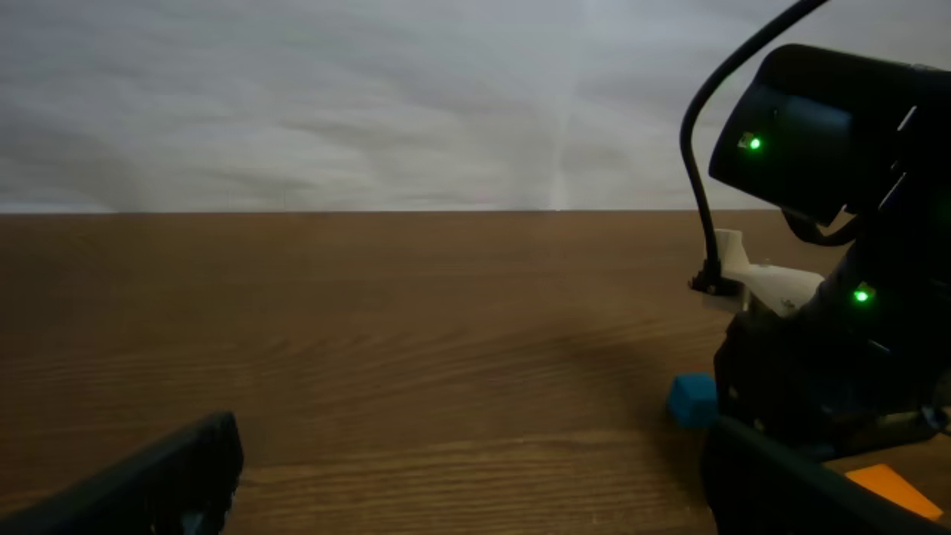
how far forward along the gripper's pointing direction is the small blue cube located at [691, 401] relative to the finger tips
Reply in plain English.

The remaining forward travel before the fingers are even with the small blue cube located at [691, 401] is 194 mm.

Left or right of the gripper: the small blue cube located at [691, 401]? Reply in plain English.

In the photo, the small blue cube located at [691, 401] is found to the right of the gripper.

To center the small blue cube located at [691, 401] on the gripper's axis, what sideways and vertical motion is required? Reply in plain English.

In the gripper's frame, pointing the fingers straight at the small blue cube located at [691, 401] calls for a shift of 145 mm right and 157 mm down.

